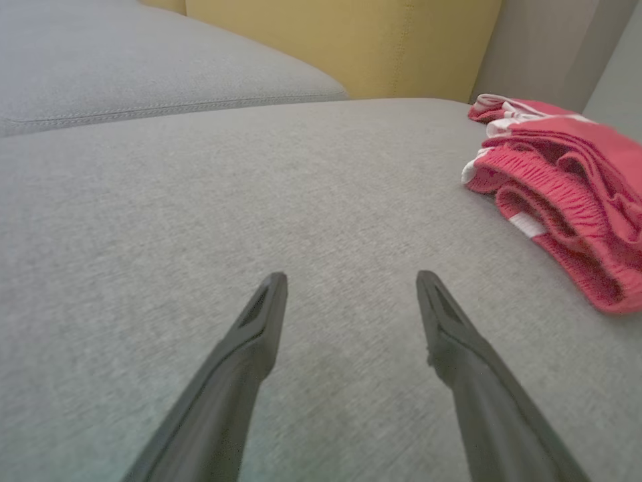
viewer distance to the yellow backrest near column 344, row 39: 678 millimetres
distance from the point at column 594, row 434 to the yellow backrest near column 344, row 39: 750 millimetres
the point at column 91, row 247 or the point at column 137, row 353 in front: the point at column 137, row 353
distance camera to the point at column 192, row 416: 61 millimetres
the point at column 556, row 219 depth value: 171 millimetres
